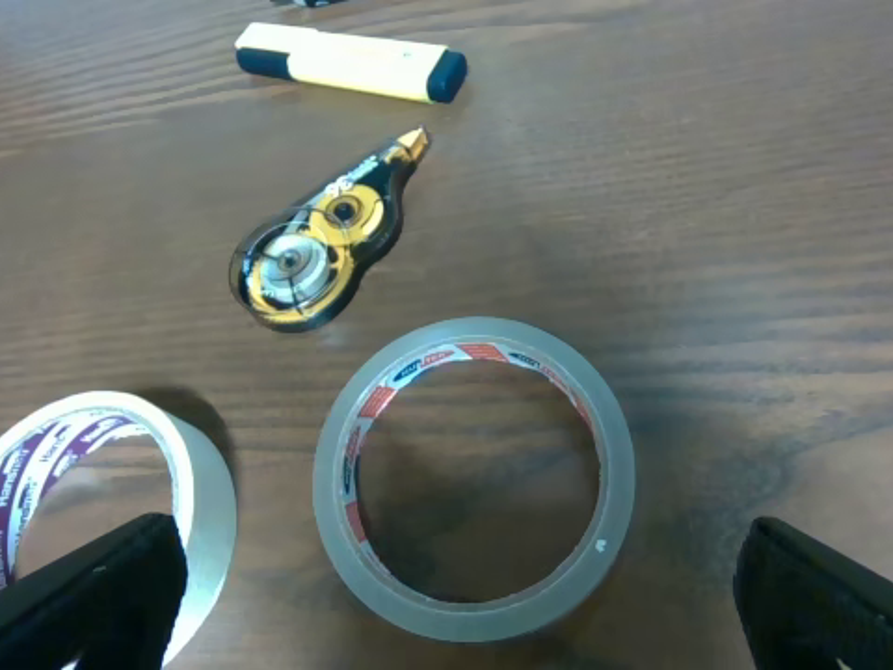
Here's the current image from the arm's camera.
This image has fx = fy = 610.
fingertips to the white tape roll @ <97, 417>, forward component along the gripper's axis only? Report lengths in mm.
100 millimetres

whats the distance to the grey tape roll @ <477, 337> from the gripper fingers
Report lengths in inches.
4.1 inches

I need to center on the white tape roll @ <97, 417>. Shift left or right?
left

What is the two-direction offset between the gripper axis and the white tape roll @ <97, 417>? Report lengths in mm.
left: 121 millimetres and down: 42 millimetres

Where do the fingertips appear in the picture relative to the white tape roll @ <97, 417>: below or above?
below

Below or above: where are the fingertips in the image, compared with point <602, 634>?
above

